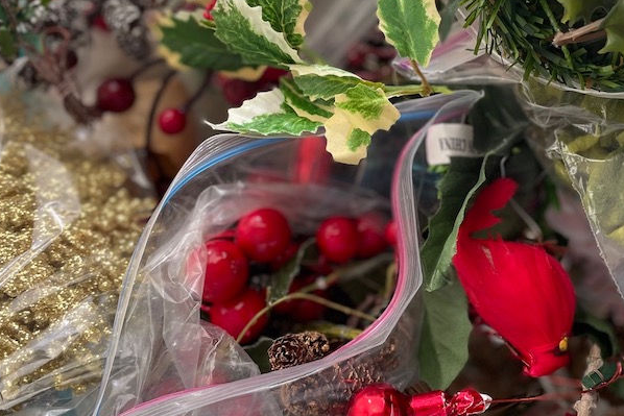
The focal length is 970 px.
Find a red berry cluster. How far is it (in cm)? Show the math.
Location: (266, 257)
Endpoints: (202, 297), (388, 223)
Size in the image = sqrt((388 - 202)^2 + (297 - 223)^2) = 200 px
Physical size ≈ 7.2 cm
Depth = focal length * physical size / size in the image = 970 * 7.2 / 200 = 34.9 cm
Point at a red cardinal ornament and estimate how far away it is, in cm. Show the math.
Location: (516, 285)
Endpoints: (475, 201), (556, 370)
Size in the image = sqrt((556 - 475)^2 + (370 - 201)^2) = 187 px
Physical size ≈ 6.2 cm
Depth = focal length * physical size / size in the image = 970 * 6.2 / 187 = 32.2 cm
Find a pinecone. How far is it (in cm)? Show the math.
Location: (335, 386)
Endpoints: (284, 413), (397, 355)
Size in the image = sqrt((397 - 284)^2 + (413 - 355)^2) = 127 px
Physical size ≈ 4.1 cm
Depth = focal length * physical size / size in the image = 970 * 4.1 / 127 = 31.3 cm
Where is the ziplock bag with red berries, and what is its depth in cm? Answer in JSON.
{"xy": [270, 293], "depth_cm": 34.9}
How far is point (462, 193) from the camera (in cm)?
33.1
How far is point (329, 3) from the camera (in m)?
0.420
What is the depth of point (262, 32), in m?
0.304
